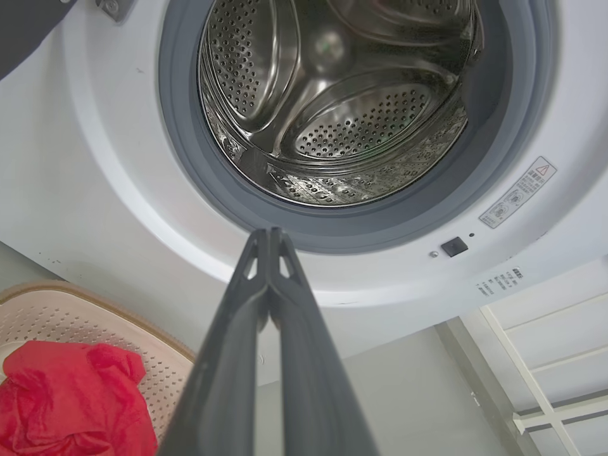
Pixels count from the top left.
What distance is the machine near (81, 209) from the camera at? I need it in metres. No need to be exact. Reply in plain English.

From where the picture was taken, the machine near (81, 209) is about 0.35 m away.

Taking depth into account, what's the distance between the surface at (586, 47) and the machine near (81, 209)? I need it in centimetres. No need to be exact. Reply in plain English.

Measured point to point, the surface at (586, 47) and the machine near (81, 209) are 51 cm apart.

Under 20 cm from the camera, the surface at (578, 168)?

No

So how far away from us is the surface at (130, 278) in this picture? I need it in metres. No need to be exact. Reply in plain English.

In camera coordinates, the surface at (130, 278) has a depth of 0.43 m.

